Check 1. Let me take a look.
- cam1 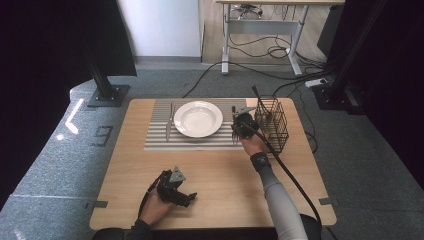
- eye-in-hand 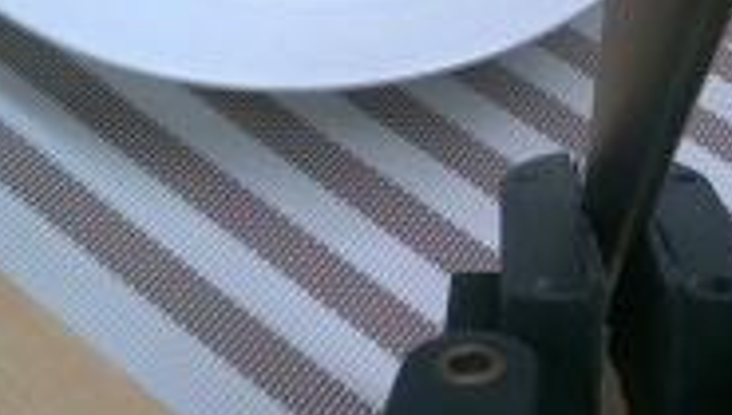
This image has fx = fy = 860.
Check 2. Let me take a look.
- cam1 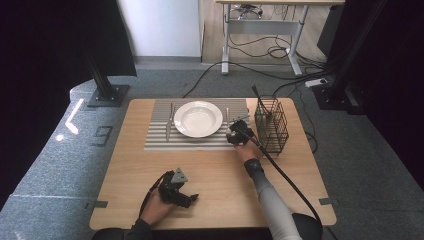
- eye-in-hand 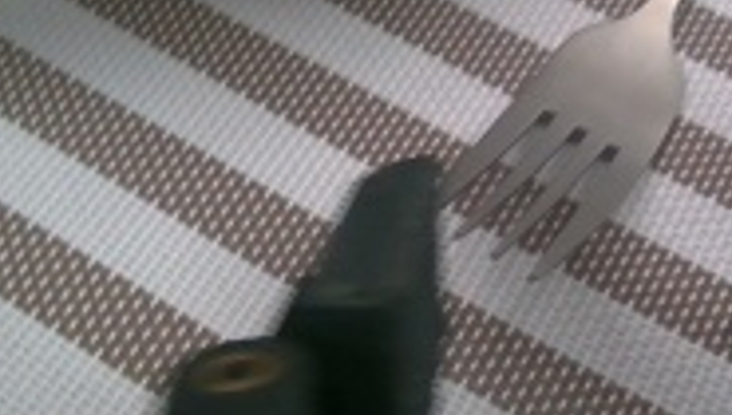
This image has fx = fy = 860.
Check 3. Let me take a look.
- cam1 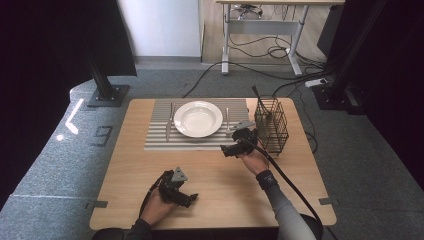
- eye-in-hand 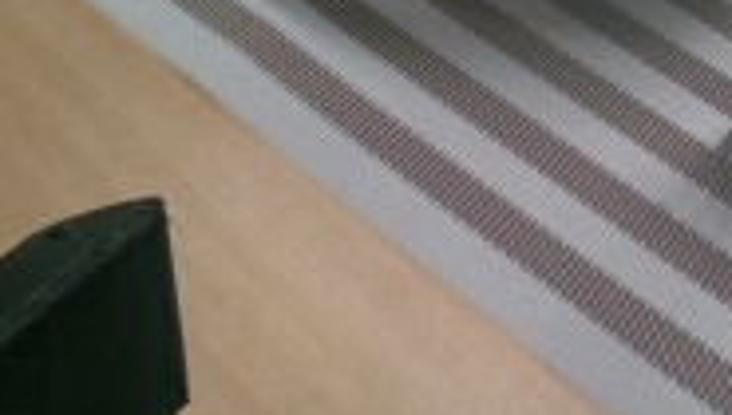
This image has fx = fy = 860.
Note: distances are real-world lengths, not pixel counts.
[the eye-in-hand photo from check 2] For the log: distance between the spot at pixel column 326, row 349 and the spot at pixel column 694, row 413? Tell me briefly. About 0.073 m apart.
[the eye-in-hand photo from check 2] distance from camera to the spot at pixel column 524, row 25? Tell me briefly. Somewhere near 0.146 m.
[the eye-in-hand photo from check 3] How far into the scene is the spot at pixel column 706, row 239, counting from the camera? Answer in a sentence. I'd say 0.194 m.
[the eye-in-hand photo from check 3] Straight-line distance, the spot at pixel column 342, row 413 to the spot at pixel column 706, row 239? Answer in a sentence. I get 0.092 m.
